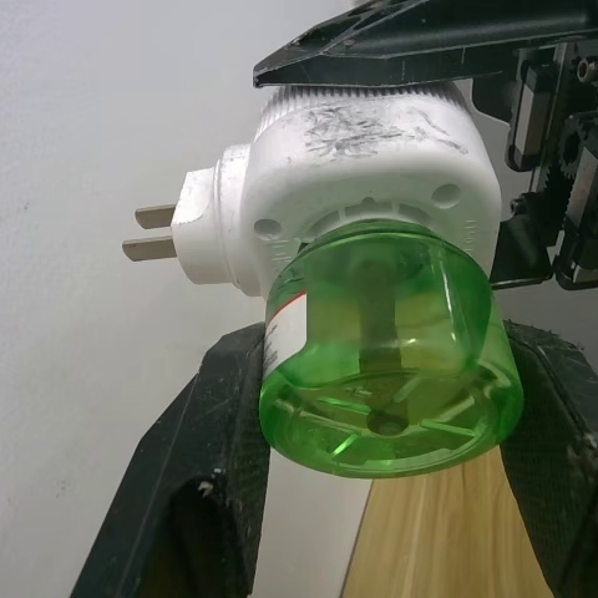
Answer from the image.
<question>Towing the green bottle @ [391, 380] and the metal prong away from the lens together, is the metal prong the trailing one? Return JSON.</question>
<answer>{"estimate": "no"}</answer>
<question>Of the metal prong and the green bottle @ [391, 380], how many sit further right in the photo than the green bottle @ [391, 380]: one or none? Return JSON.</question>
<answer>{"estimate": "none"}</answer>
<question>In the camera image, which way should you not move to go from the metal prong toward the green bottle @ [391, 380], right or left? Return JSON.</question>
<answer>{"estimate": "left"}</answer>
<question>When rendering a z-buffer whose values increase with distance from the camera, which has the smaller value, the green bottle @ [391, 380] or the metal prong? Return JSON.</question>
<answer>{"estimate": "the green bottle"}</answer>
